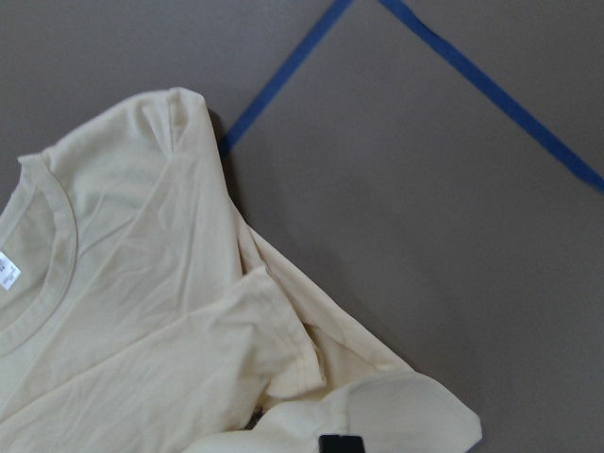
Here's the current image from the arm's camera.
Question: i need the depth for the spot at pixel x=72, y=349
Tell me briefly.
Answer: From the lens, the spot at pixel x=72, y=349 is about 13.3 inches away.

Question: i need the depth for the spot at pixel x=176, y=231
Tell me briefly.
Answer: From the lens, the spot at pixel x=176, y=231 is about 12.3 inches away.

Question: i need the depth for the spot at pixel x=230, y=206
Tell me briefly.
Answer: From the lens, the spot at pixel x=230, y=206 is about 12.2 inches away.

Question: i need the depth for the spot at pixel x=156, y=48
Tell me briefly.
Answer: From the lens, the spot at pixel x=156, y=48 is about 12.5 inches away.

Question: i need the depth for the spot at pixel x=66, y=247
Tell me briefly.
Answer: From the lens, the spot at pixel x=66, y=247 is about 13.1 inches away.

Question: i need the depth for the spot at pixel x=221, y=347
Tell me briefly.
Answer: From the lens, the spot at pixel x=221, y=347 is about 12.4 inches away.

